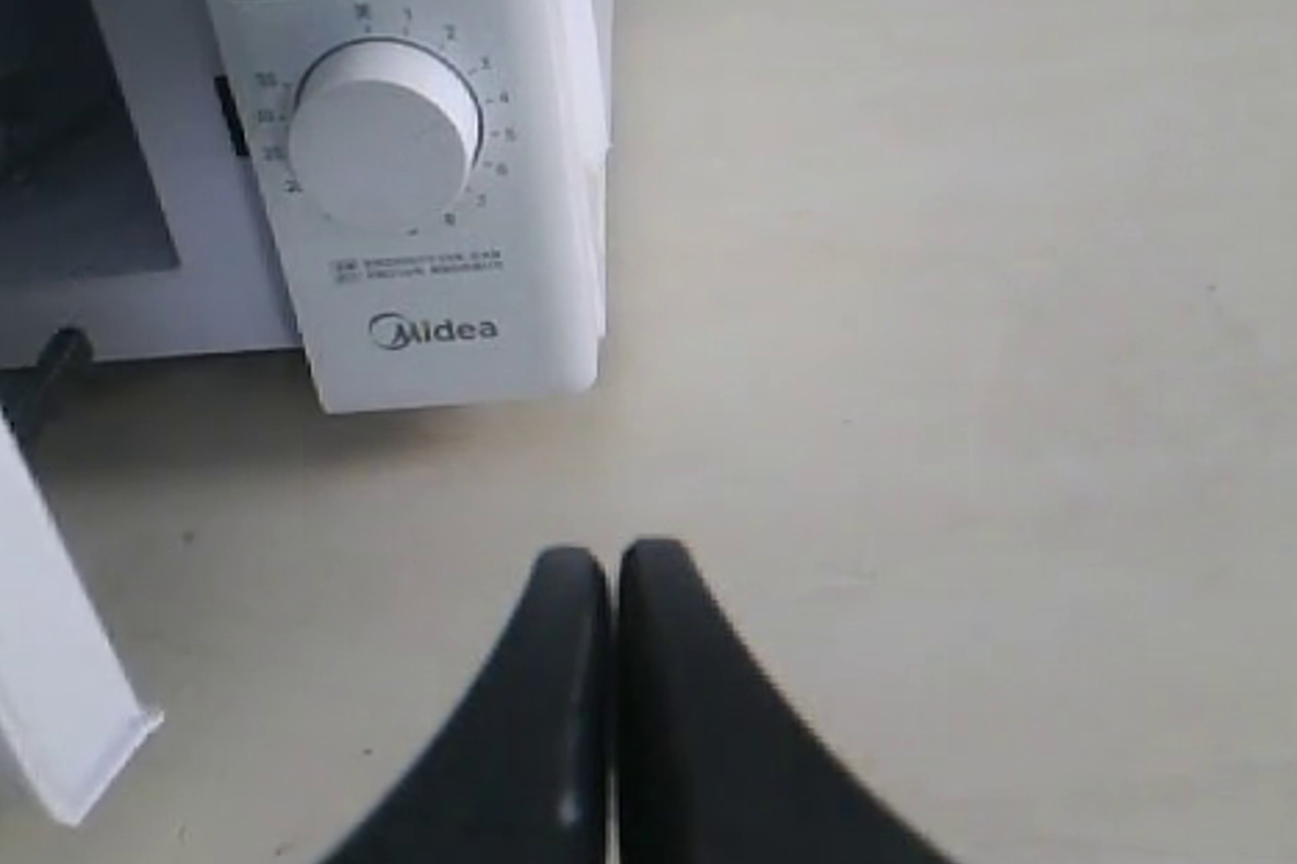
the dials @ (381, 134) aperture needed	4 cm
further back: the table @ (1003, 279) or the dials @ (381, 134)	the table
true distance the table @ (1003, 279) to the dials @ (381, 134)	22 cm
